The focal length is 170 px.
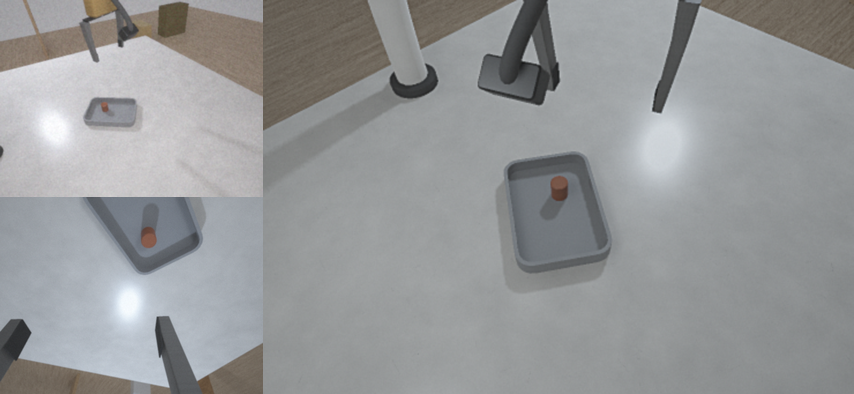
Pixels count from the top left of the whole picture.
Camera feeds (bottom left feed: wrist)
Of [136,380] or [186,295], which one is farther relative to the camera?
[136,380]

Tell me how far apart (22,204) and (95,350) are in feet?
1.525

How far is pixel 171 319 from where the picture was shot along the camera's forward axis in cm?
46.7

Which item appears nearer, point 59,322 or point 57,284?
point 57,284

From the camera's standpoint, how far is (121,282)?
0.385 meters

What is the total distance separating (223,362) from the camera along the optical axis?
62.0 cm

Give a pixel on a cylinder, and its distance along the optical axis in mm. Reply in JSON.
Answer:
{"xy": [148, 237], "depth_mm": 278}

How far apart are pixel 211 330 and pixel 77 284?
0.398 meters

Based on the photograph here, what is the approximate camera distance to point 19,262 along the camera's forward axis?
35.5 centimetres

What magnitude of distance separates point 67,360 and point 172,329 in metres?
0.625

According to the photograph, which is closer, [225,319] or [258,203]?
[258,203]

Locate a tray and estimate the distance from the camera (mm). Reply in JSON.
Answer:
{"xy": [153, 215], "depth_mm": 284}

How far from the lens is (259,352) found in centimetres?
214.6

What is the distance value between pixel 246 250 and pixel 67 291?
0.395 meters

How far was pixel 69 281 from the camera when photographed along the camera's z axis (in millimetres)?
385

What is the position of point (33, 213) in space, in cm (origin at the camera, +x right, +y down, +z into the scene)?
(-16.9, -14.2, 29.0)

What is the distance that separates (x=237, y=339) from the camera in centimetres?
52.3

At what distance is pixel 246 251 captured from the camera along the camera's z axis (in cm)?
32.7

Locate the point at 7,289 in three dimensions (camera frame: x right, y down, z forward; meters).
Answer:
(-0.301, -0.015, 0.407)
